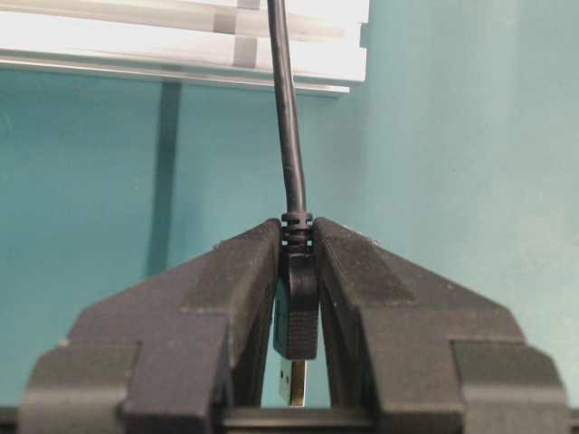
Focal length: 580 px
Operator: how far is the spot at (x=111, y=70) from the spot at (x=461, y=400) in real life
a) 81 millimetres b) 165 millimetres
Robot: b
Operator: Depth to the spot at (x=89, y=42), please.
a) 120 millimetres b) 175 millimetres c) 82 millimetres d) 56 millimetres
Robot: b
Operator: Quick one: depth of the spot at (x=111, y=70)?
a) 193 millimetres b) 102 millimetres
Robot: a
Operator: Can you tell me which is farther away, the spot at (x=532, y=196) or the spot at (x=461, y=400)?
a) the spot at (x=461, y=400) b) the spot at (x=532, y=196)
Robot: b
